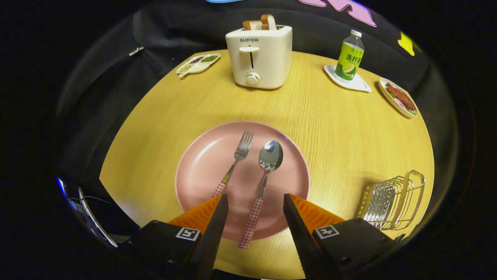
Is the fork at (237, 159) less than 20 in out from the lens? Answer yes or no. Yes
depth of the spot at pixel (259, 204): 6.4 in
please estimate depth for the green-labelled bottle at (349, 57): 8.6 in
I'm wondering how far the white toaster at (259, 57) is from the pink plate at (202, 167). 9.8 in
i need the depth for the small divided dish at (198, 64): 16.7 in
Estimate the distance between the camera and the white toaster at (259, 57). 8.8 in
